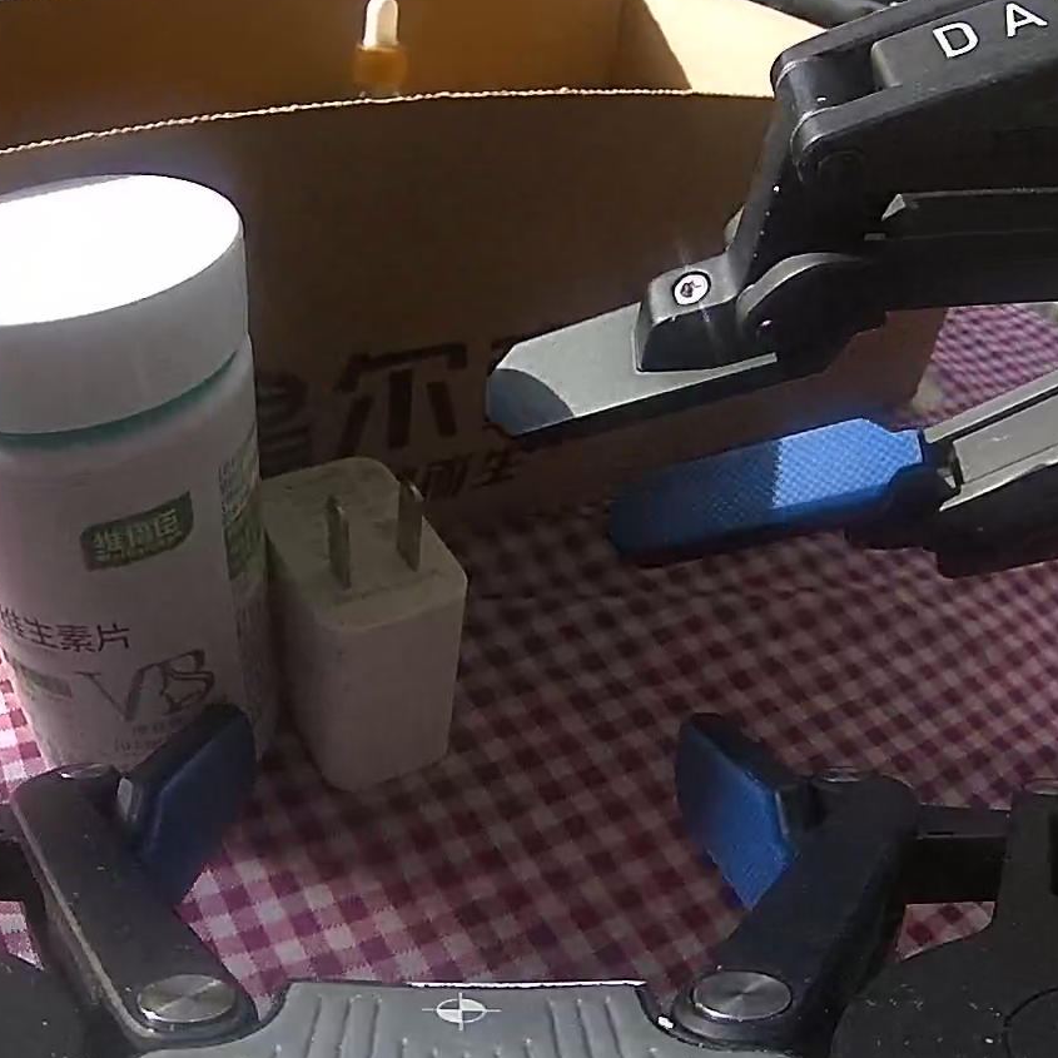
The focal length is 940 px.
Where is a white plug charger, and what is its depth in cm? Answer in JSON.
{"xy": [366, 634], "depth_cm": 14.6}
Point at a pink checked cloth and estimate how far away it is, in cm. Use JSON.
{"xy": [839, 684], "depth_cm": 19.8}
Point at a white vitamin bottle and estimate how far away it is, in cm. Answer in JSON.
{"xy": [88, 458], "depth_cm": 10.9}
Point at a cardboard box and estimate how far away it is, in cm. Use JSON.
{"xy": [589, 183], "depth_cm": 18.0}
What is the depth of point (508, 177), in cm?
17.1
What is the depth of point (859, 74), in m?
0.086
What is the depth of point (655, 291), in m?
0.119
